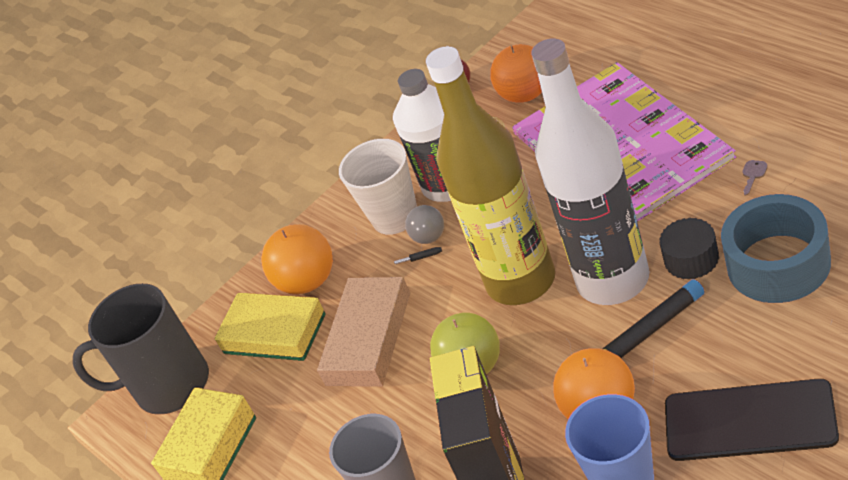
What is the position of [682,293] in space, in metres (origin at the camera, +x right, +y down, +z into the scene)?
(0.251, 0.052, 1.314)

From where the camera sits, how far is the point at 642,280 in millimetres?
1351

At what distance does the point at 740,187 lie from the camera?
1.41 metres

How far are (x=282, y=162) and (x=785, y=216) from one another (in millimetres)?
1583

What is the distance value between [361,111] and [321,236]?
1.37 meters

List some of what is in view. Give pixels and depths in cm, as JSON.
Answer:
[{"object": "box", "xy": [364, 332], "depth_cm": 138.6}, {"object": "cap", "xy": [689, 248], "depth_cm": 133.4}]

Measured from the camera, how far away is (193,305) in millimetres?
2551

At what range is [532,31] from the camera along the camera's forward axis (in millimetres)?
1697

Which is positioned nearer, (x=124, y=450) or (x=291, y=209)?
(x=124, y=450)

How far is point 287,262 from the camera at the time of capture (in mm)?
1441

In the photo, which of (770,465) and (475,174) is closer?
(770,465)

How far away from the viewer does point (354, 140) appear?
2.75m

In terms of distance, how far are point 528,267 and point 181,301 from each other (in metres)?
1.34

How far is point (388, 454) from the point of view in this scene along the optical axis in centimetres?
124.9

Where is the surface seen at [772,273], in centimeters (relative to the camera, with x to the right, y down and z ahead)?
(32.7, 3.1, 126.7)

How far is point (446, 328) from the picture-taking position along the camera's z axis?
1.31 metres

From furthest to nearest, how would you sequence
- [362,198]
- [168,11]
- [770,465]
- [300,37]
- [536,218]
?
1. [168,11]
2. [300,37]
3. [362,198]
4. [536,218]
5. [770,465]

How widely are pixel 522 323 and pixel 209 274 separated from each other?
1330 mm
